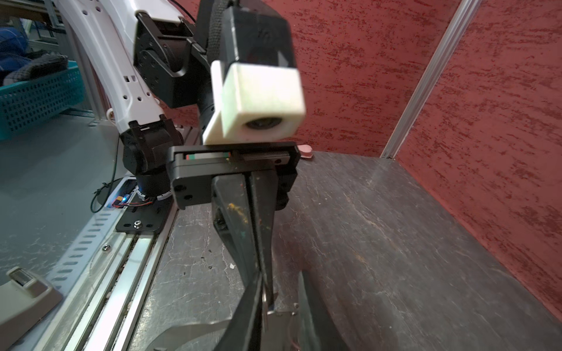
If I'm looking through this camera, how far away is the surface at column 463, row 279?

15.4 inches

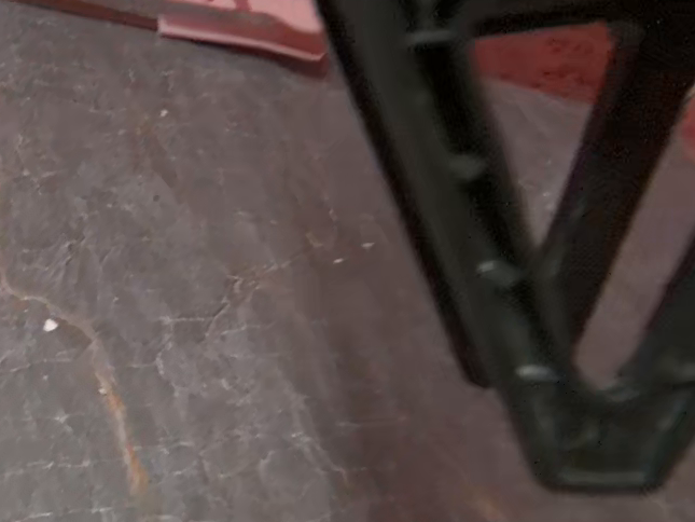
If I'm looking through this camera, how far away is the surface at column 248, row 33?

21.1 inches

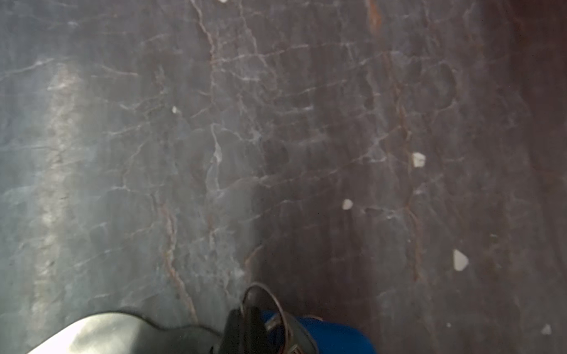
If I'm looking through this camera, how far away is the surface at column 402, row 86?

5.7 inches

